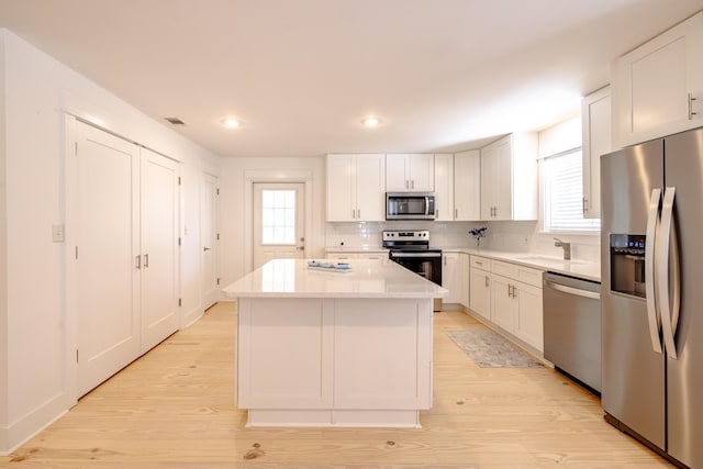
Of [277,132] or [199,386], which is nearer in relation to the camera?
[199,386]

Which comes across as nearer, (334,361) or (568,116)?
(334,361)

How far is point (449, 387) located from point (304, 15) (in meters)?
2.64

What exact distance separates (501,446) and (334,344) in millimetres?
1093

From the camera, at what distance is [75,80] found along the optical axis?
2330mm

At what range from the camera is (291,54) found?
2113 mm

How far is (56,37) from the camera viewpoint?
6.34 feet

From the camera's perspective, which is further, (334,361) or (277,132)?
(277,132)

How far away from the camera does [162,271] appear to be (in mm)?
3500

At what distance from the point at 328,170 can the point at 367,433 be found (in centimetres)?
361

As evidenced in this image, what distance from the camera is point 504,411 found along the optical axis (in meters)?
2.23

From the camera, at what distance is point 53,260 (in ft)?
6.96

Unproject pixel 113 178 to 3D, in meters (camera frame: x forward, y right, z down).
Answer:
(2.75, -1.95, -0.46)

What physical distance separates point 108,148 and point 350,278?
2217 millimetres

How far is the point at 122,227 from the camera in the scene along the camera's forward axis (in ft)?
9.42

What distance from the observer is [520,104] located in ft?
9.86

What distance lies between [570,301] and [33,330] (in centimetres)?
359

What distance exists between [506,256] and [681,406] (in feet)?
7.31

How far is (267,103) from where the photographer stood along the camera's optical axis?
2953 millimetres

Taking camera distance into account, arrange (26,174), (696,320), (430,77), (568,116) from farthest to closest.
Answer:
(568,116) > (430,77) > (26,174) > (696,320)

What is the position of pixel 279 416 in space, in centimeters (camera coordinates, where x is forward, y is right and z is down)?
(204, -44, 111)

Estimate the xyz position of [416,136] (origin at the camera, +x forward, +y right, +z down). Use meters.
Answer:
(4.04, 0.79, -1.18)

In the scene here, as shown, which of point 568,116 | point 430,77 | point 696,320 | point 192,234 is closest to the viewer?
point 696,320
